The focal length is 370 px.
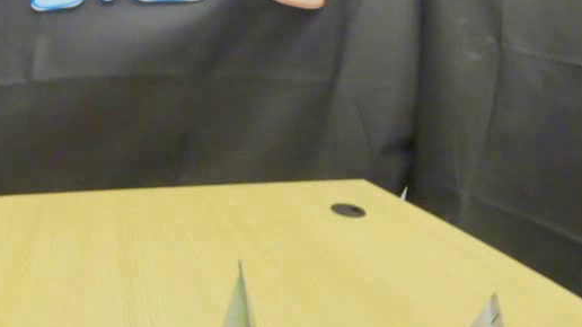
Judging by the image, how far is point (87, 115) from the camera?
689 mm

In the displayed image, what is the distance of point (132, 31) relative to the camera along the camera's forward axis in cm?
69.9

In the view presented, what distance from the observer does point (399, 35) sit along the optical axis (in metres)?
0.956

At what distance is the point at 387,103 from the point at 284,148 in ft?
1.078

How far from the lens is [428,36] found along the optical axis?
38.07 inches

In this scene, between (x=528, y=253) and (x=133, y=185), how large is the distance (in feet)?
2.996

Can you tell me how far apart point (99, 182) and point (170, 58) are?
35.5 centimetres

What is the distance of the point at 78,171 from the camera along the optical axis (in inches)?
27.38

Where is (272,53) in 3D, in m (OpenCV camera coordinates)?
(-0.039, -0.309, 0.852)

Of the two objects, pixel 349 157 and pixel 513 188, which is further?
pixel 349 157

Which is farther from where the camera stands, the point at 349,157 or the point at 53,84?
the point at 349,157

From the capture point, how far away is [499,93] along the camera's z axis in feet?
2.732

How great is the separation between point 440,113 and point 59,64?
94.3 centimetres

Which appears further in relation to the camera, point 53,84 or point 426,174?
point 426,174

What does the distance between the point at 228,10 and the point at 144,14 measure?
7.68 inches

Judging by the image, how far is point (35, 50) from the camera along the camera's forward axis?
2.001 ft

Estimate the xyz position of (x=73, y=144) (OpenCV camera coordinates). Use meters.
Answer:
(-0.467, -0.059, 0.683)

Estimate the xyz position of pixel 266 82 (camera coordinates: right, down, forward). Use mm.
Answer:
(-55, -224, 859)

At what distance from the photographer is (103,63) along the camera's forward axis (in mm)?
685

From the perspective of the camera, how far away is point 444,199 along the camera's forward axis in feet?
2.753

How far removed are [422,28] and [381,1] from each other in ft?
0.523
